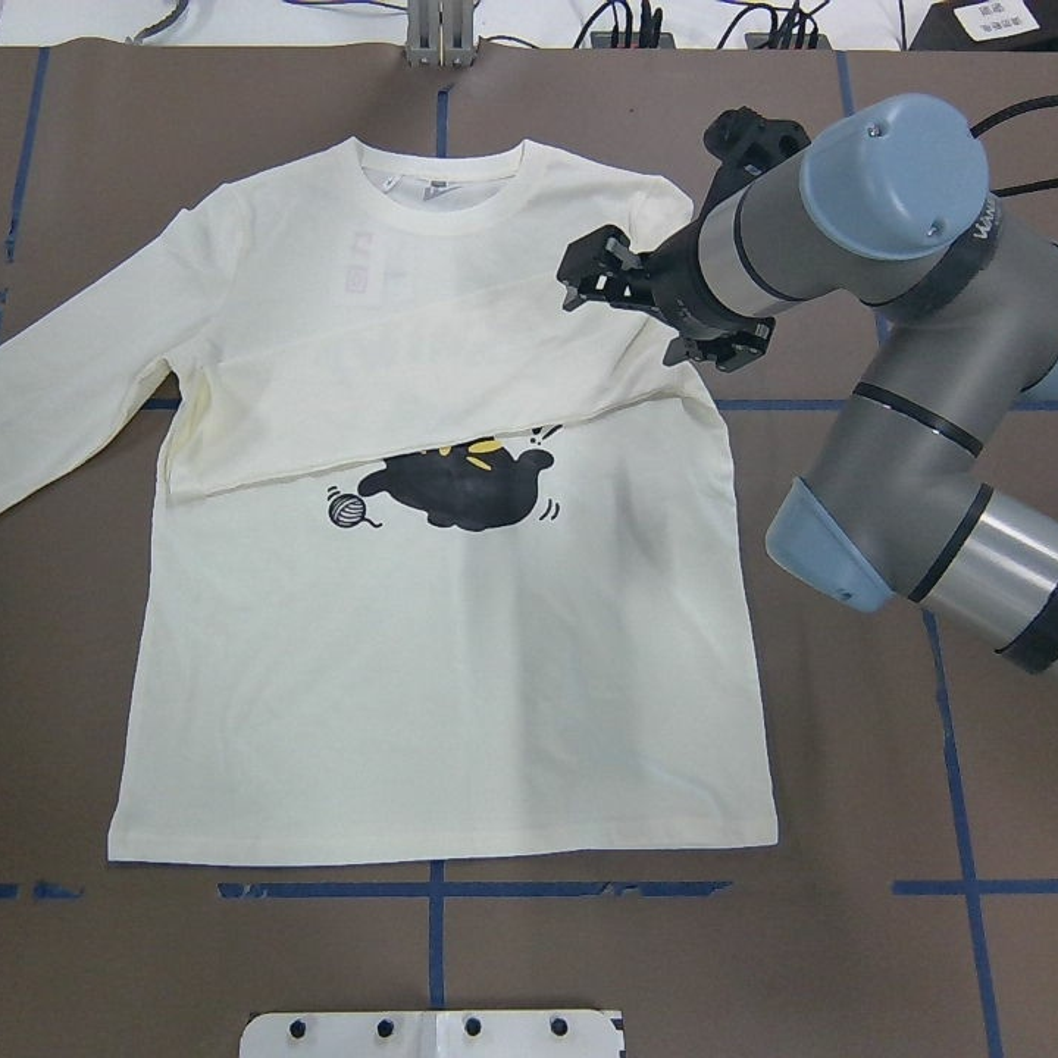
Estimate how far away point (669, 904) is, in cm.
75.8
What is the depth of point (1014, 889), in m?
0.76
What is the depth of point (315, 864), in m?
0.76
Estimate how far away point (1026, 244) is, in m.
0.52
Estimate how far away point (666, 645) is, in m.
0.82
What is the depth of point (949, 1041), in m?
0.73
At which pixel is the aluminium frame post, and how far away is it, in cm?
(441, 36), 99.5 cm
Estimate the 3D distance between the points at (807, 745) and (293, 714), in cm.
40.1
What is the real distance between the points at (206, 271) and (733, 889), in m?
0.68
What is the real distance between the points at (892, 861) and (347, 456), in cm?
53.3
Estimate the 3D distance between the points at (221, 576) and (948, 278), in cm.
57.1
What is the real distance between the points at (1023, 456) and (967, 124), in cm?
48.6
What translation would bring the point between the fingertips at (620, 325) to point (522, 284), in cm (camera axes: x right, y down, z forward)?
-6.7, -6.7, 15.1
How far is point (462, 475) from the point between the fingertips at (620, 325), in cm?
18.7
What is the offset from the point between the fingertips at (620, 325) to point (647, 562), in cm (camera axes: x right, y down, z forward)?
3.1, 18.4, 5.8
